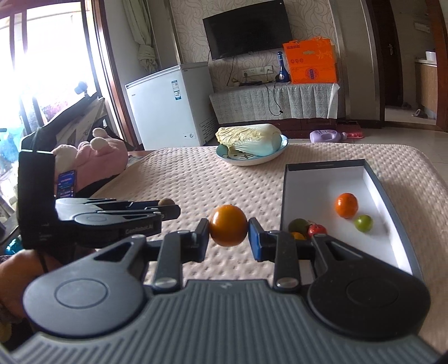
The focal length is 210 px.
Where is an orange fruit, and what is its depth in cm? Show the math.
Position in the image: (227, 229)
Edges: (228, 204), (229, 246)
Apparent size = √((229 - 228)² + (246 - 204)²) = 42 px
True size ≈ 2.7 cm
Depth = focal length · true size / apparent size = 210 · 2.7 / 42 = 13.5 cm
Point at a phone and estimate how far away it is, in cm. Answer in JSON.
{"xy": [66, 184], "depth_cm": 52.5}
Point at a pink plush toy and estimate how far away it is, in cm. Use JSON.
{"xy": [97, 159], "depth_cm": 58.9}
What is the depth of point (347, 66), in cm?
161.0
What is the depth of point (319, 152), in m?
0.519
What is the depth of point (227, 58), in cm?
212.9
